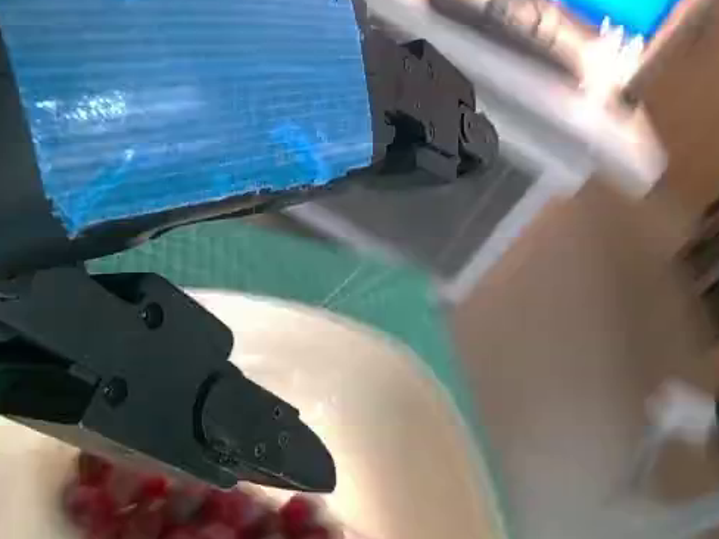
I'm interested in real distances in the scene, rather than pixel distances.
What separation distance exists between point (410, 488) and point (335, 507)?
5.5 cm

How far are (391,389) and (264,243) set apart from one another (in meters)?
0.173

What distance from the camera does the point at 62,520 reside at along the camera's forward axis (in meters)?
0.248

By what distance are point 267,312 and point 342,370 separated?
65mm

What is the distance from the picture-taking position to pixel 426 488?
14.34 inches

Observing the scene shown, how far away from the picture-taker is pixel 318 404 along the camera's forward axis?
14.72 inches

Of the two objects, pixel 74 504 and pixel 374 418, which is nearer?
pixel 74 504

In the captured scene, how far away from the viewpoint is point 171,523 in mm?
247

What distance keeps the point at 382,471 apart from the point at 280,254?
0.200 metres

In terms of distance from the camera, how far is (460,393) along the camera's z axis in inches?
18.73

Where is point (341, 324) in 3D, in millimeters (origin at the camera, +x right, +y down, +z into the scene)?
(-11, 35, 367)

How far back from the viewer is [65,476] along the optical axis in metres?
0.255

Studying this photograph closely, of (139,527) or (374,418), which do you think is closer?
(139,527)

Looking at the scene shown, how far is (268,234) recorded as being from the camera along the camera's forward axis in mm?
495

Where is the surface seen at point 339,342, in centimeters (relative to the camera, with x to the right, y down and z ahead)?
(-1.2, 4.6, 36.8)

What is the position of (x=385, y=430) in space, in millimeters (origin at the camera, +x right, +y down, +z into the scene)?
(17, 108, 384)

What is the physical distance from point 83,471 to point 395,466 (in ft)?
0.627

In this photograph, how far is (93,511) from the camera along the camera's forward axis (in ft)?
0.816

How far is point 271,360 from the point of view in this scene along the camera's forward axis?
0.357 meters
